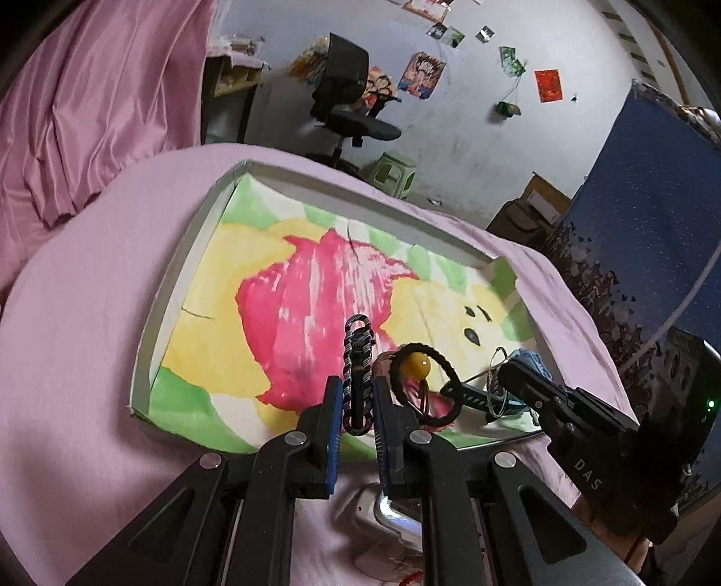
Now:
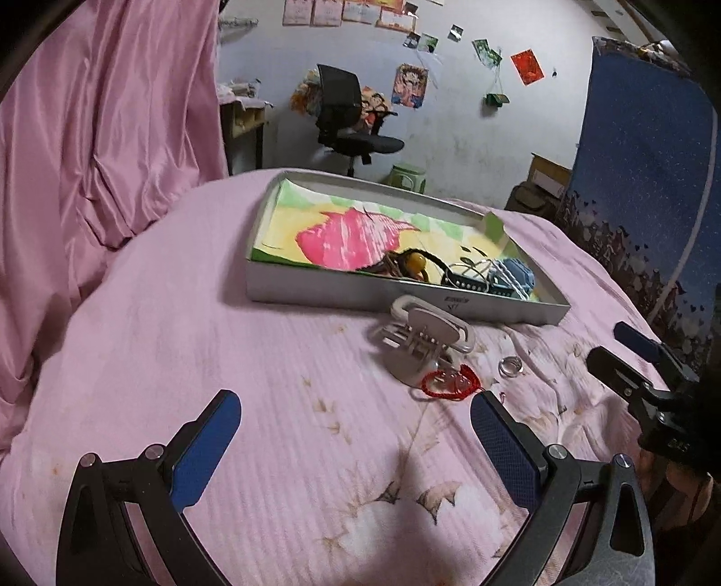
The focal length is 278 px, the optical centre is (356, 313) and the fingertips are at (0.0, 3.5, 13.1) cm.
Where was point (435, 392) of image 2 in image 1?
out of view
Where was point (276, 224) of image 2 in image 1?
[211, 261]
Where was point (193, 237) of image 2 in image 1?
[93, 268]
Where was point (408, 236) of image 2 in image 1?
[402, 290]
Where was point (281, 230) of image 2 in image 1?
[218, 275]
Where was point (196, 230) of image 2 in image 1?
[101, 251]
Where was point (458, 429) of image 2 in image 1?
out of view
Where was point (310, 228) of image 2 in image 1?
[263, 271]
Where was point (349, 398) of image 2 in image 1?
out of view
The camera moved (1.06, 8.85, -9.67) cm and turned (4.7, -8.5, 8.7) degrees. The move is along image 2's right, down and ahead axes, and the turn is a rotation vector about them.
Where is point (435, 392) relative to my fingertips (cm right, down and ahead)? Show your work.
Same point in image 1: out of view, so can't triangulate
Estimated depth ~ 15.9 cm
Right of the camera ~ 4.9 cm
Down from the camera ~ 4.8 cm
Offset = (right, down, depth) - fingertips = (4.9, 4.8, 15.9) - (0.0, 3.5, 13.1) = (4.9, 1.3, 2.8) cm
Between the fingers? no
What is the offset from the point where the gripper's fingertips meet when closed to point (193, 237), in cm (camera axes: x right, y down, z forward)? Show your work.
Same point in image 1: (93, 268)
Lens distortion: too large to triangulate
Estimated depth ~ 25.0 cm
Right of the camera ~ -17.2 cm
Down from the camera ~ -8.0 cm
Offset = (right, down, depth) - fingertips = (-17.2, -8.0, 25.0) - (0.0, 3.5, 13.1) = (-17.2, -11.5, 11.9) cm
Between the fingers? no
